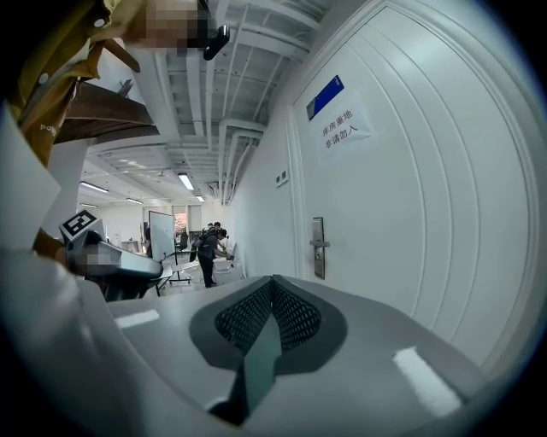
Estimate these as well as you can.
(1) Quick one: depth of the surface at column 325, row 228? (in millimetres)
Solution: I'd say 639 mm.
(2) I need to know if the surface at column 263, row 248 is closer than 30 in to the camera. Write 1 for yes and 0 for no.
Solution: 0
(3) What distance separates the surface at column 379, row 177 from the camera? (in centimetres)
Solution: I'd estimate 37.0 cm.
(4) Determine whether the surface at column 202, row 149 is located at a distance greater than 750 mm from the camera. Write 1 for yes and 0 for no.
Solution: 1
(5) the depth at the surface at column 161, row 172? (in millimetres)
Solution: The camera is 2152 mm from the surface at column 161, row 172.
